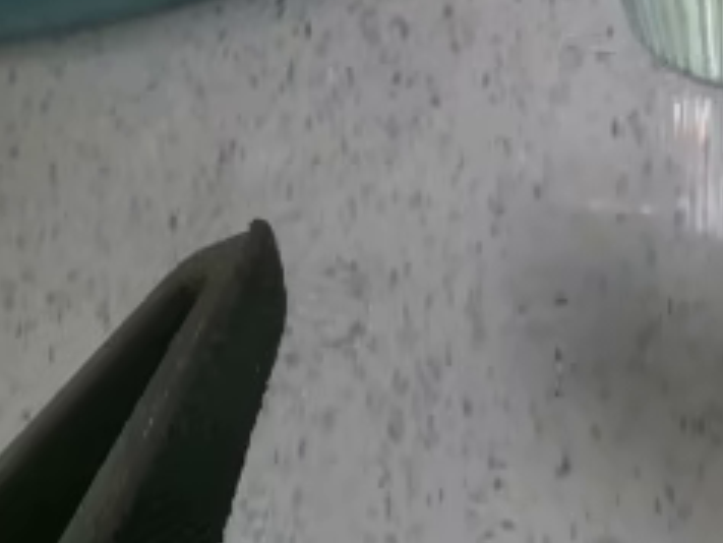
What depth would a depth sensor at the camera report for the surface at (700, 388)? I need it in meters. Digits only.
0.227
The surface at (10, 337) from the surface at (257, 202), distance? I need it in meters. Digits only.
0.078
Find the distance between the surface at (614, 199) and the surface at (559, 395). I need it in meters. Digits only.
0.052
